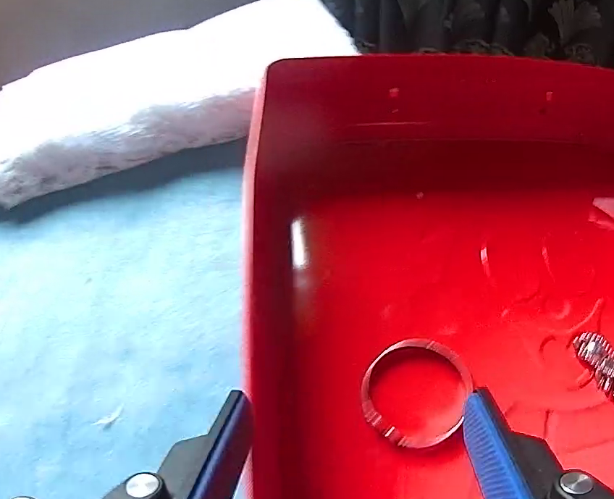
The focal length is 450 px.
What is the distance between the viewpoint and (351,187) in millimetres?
265

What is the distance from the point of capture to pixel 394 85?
0.244 meters

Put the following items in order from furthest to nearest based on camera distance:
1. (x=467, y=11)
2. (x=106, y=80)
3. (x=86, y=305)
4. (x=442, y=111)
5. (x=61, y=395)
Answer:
(x=467, y=11), (x=106, y=80), (x=442, y=111), (x=86, y=305), (x=61, y=395)

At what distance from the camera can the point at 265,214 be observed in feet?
0.689

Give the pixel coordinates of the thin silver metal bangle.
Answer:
[413, 391]

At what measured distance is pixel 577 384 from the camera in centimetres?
18.6

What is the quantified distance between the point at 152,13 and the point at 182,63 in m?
0.743

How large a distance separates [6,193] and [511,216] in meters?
0.345

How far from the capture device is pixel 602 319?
0.668ft

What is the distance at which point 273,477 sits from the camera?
156 millimetres

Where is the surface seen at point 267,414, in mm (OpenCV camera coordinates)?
(-17, 65, 166)

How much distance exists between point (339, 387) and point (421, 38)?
2.583 ft

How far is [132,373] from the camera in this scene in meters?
0.212

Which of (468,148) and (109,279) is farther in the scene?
(468,148)

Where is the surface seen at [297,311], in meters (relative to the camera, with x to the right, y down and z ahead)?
(-0.005, 0.031, 0.223)

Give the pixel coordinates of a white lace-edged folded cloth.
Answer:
(140, 101)

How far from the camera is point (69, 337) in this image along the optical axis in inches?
8.89

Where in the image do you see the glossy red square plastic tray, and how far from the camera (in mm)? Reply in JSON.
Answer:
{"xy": [501, 95], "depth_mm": 248}

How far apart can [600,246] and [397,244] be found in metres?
0.130

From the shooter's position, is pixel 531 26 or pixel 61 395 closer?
pixel 61 395
